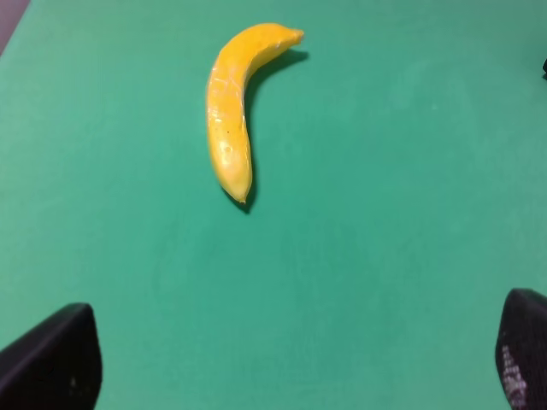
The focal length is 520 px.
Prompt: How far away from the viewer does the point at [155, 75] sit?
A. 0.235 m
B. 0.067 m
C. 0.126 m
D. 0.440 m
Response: D.

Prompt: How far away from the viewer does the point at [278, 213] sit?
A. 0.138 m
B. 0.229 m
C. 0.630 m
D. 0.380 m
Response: D.

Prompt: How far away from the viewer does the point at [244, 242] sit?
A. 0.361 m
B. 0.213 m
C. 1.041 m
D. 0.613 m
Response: A.

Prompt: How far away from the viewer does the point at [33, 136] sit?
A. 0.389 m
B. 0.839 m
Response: A.

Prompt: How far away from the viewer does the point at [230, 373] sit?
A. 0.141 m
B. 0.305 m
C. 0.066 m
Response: B.

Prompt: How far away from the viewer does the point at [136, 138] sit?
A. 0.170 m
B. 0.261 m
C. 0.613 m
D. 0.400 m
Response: D.

